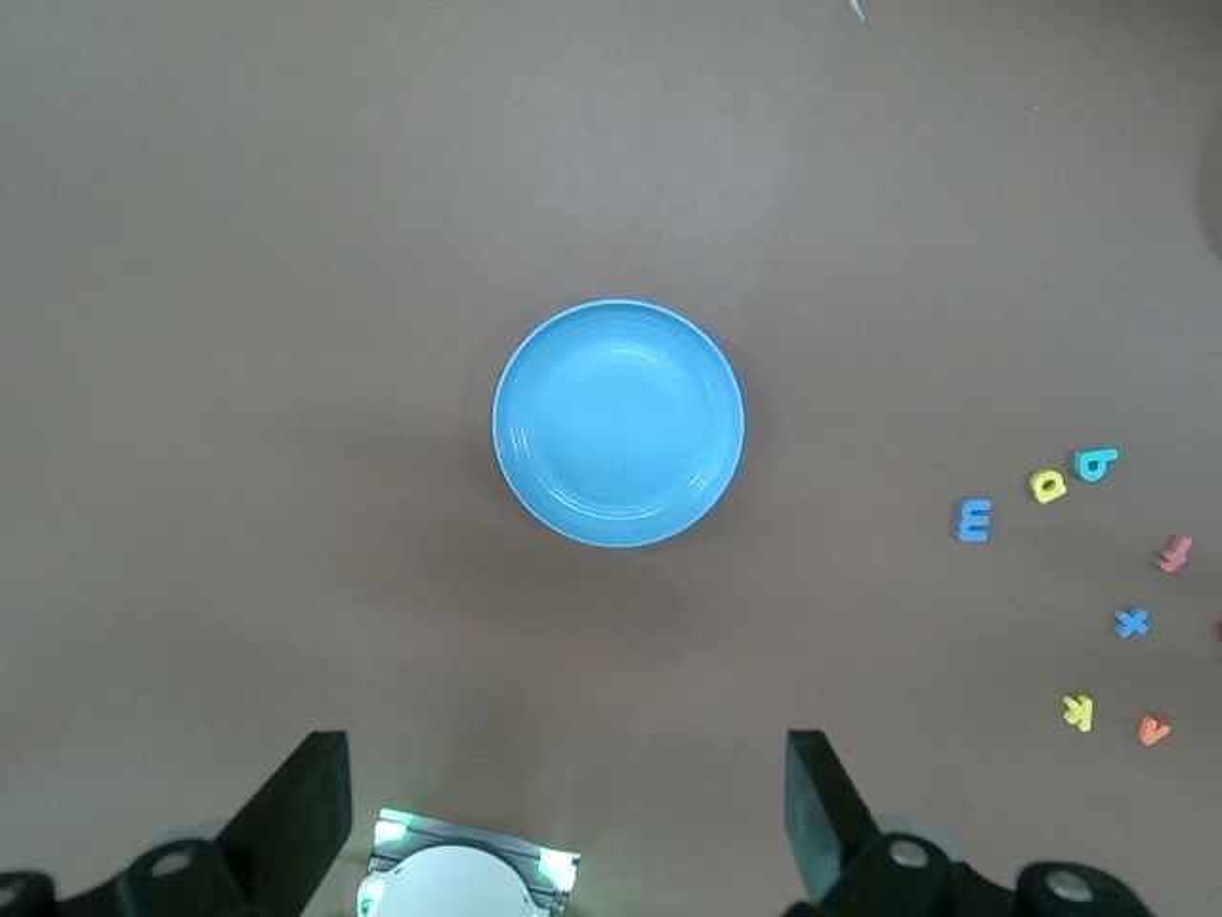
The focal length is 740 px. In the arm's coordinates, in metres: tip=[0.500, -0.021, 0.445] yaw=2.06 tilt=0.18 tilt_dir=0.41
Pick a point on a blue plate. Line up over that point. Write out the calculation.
Blue plate: pixel (617, 409)
Going straight down, the gripper lands at: (610, 397)
Gap right in the image ≈ 0.006 m
Gap up in the image ≈ -0.010 m
Image right, in the arm's axes = (cos(yaw), sin(yaw)) = (cos(2.06), sin(2.06)) = (-0.470, 0.883)
Image up, in the arm's axes = (-sin(yaw), cos(yaw)) = (-0.883, -0.470)
Move = gap right × image right + gap up × image up = 0.006 × (-0.470, 0.883) + (-0.010) × (-0.883, -0.470) = (0.006, 0.010) m
Goal = tip + move = (0.500, -0.021) + (0.006, 0.010) = (0.506, -0.011) m
Length of the move = √(0.006² + 0.010²) = 0.012 m
Lined up already (within 0.02 m)? 0.012 < 0.02, so yes
